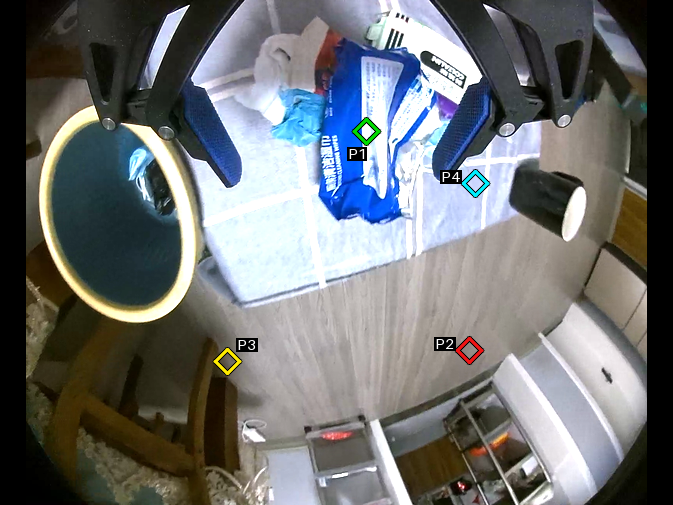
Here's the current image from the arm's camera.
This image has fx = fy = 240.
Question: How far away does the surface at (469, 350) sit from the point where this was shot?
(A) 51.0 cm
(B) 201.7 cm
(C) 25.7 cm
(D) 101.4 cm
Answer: (D) 101.4 cm

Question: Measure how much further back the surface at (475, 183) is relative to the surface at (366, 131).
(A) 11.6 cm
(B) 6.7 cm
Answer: (A) 11.6 cm

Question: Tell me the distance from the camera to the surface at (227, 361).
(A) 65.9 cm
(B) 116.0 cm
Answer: (A) 65.9 cm

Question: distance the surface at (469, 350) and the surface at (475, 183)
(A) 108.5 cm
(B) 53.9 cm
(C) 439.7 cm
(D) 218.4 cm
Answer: (A) 108.5 cm

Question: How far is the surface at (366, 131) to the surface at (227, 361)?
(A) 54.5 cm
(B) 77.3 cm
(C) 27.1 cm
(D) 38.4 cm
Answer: (B) 77.3 cm

